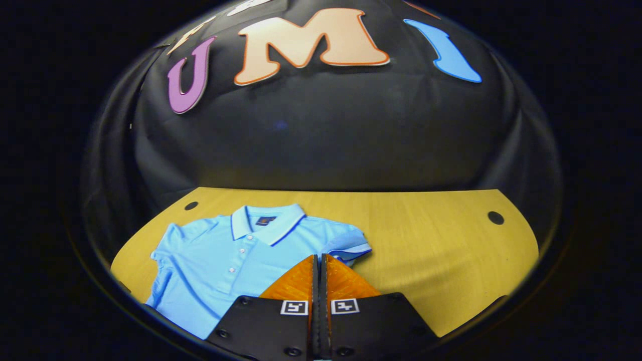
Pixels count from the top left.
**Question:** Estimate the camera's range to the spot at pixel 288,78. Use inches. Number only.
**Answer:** 10.9

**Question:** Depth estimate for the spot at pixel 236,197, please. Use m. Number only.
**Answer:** 0.444

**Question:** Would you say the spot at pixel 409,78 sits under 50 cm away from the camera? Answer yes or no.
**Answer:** yes

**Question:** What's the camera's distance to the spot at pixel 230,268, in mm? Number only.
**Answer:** 198

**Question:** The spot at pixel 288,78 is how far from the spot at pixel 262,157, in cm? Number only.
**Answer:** 23.5

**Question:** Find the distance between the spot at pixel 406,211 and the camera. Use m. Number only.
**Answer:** 0.298

